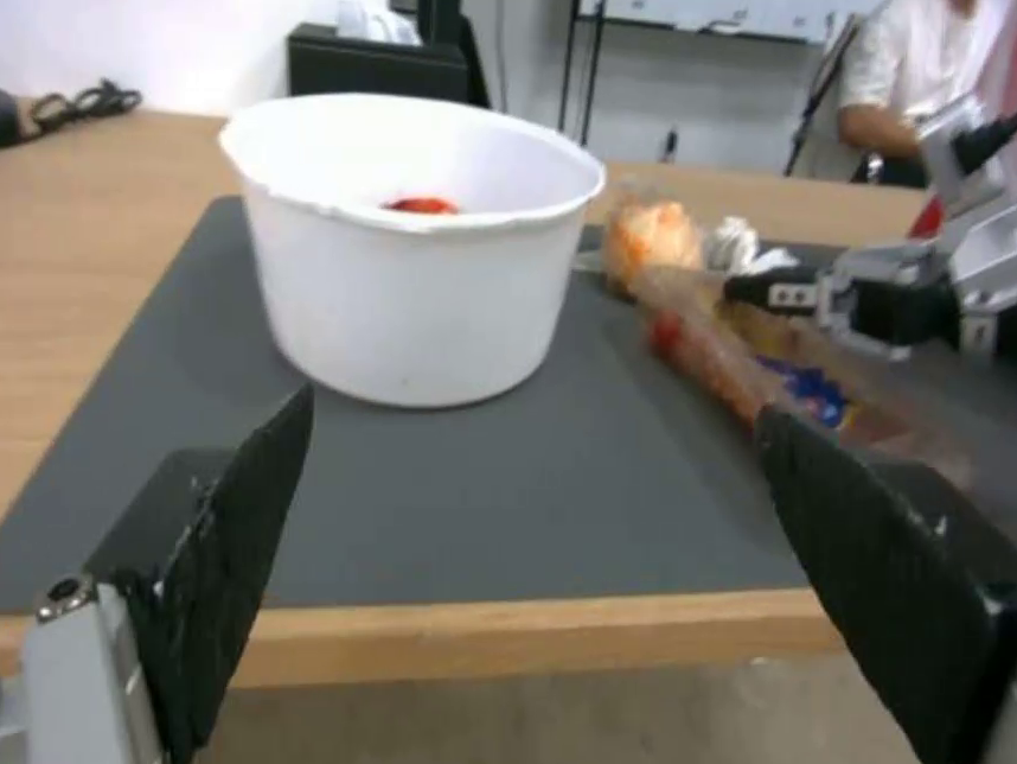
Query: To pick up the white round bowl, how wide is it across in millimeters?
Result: 182mm
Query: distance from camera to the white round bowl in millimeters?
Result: 306mm
